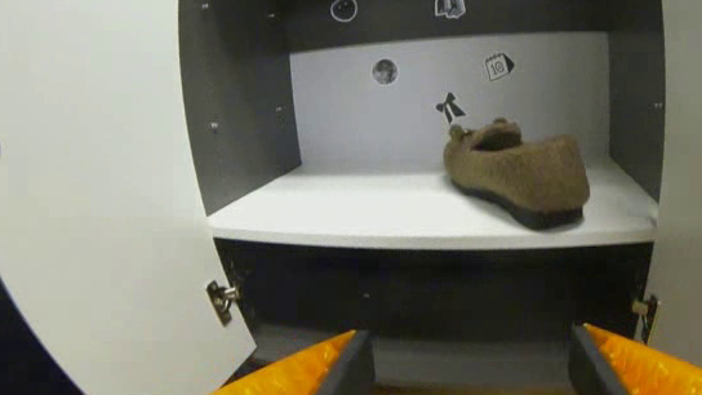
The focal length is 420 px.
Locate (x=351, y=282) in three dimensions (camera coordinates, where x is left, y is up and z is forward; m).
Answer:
(0.004, -0.154, 0.654)

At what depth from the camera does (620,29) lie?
39.2 centimetres

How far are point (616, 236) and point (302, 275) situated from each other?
0.500m

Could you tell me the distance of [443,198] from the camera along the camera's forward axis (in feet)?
1.453

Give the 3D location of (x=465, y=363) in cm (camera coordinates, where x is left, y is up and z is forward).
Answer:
(-11.6, -21.8, 42.4)

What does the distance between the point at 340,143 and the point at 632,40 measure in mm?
470

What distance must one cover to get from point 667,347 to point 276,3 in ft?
2.319

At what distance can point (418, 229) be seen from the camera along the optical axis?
1.221ft

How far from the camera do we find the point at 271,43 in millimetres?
589

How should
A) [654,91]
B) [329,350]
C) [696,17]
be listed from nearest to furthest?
[329,350] < [696,17] < [654,91]

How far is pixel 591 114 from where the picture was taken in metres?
0.509

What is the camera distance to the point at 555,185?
0.962 feet

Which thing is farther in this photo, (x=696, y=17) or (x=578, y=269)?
(x=578, y=269)

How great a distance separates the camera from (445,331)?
491 millimetres

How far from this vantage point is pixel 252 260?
1.774 feet

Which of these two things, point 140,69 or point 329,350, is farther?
point 140,69

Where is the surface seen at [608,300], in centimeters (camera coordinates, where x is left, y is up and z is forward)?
(-33.2, -16.9, 46.0)

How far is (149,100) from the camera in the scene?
370 mm

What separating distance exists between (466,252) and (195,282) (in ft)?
1.473

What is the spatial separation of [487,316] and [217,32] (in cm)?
53.8

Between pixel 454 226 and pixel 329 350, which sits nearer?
pixel 329 350

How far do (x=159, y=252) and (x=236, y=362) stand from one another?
0.611 ft

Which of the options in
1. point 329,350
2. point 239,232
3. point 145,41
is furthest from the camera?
point 239,232
